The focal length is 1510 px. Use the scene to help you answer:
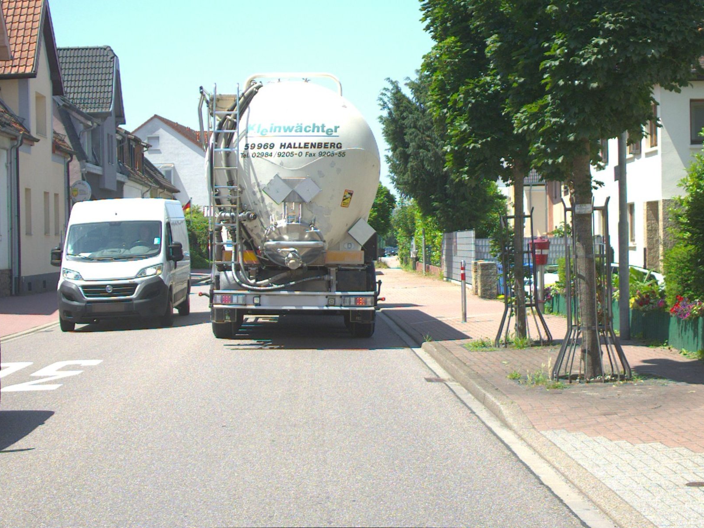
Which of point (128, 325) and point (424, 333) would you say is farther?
point (128, 325)

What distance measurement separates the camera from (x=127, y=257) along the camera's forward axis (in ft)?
92.0

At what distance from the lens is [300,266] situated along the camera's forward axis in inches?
811

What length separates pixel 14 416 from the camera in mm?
13005

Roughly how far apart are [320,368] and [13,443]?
23.0ft

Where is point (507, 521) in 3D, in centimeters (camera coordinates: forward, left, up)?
(813, -84, -138)

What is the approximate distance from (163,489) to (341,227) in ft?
39.4

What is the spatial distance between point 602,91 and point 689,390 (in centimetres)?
279

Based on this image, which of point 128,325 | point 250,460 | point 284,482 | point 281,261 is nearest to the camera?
point 284,482

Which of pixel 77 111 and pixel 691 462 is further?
pixel 77 111

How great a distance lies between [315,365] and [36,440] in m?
7.35

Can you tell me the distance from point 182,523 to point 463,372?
914 centimetres

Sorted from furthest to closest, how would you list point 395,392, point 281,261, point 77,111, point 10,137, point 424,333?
point 77,111 → point 10,137 → point 424,333 → point 281,261 → point 395,392

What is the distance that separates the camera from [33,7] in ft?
150

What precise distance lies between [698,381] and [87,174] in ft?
140

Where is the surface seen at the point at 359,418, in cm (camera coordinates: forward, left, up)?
(1292, -7, -131)

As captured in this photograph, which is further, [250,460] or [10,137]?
[10,137]

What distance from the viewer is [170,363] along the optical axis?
18.5 meters

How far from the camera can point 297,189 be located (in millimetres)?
20504

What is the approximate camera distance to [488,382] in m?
15.0

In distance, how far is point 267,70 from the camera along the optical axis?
21.2m

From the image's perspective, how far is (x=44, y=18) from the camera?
45.3 m

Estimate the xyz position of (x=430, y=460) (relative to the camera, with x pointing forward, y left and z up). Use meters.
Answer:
(10.42, -0.54, -1.34)
